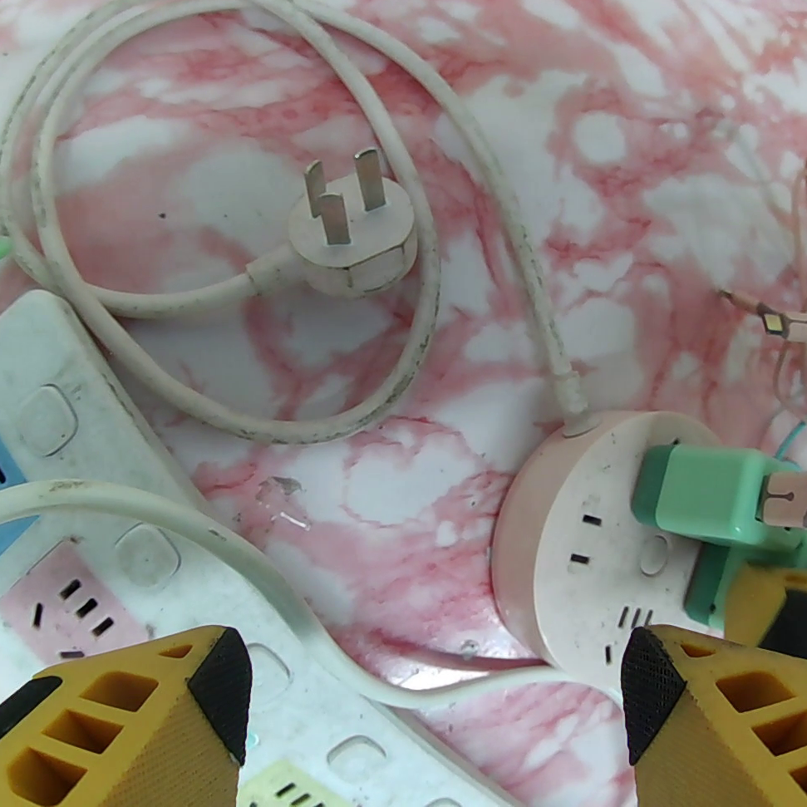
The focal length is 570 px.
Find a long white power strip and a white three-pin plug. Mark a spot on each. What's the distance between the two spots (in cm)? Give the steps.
Long white power strip: pixel (112, 440), depth: about 11.8 cm
White three-pin plug: pixel (347, 238), depth: about 14.3 cm
Offset in the image plane: about 7.5 cm
Depth offset = 14.3 - 11.8 = 2.5 cm
Total distance = sqrt(offset in the image plane^2 + depth offset^2) = sqrt(7.5^2 + 2.5^2) = 7.9 cm
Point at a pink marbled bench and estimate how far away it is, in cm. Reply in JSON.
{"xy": [498, 121], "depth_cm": 19.3}
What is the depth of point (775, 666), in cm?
6.6
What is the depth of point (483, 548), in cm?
18.4
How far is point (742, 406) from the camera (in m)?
0.233
